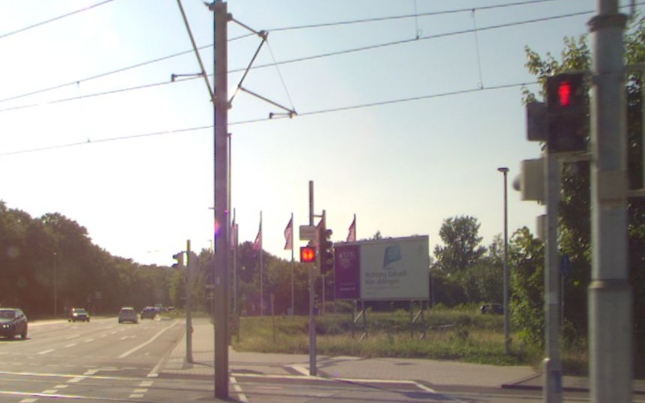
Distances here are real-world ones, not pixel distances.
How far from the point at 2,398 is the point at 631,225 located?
12.4 metres

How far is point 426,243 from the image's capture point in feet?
170

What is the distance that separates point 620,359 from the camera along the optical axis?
5.39 meters

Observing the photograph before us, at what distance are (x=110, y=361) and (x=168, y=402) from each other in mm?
11465

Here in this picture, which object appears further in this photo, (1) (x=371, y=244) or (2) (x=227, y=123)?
(1) (x=371, y=244)

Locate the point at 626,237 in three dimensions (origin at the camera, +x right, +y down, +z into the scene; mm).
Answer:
(2071, 248, 5555)

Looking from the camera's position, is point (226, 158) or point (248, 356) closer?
point (226, 158)

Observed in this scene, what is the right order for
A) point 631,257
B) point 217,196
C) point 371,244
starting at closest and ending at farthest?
point 631,257 → point 217,196 → point 371,244

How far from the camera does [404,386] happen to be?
16.5m

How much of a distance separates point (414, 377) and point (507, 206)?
704 cm

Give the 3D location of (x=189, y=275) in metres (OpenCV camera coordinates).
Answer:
(-4.00, 2.13, 23.34)

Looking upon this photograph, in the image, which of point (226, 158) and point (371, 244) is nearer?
point (226, 158)

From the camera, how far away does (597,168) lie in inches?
224

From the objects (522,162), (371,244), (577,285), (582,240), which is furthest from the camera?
(371,244)

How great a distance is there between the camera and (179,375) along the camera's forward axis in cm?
1913

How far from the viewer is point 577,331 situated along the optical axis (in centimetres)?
2206

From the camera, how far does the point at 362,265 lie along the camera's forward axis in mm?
55262

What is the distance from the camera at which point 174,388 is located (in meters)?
16.2

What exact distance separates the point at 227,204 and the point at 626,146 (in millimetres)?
10153

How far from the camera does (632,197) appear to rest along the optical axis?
5567mm

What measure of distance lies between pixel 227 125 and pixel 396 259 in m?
39.2

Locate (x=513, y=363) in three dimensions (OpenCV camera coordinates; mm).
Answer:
(5318, 4388, 22140)

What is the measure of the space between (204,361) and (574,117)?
61.8 feet
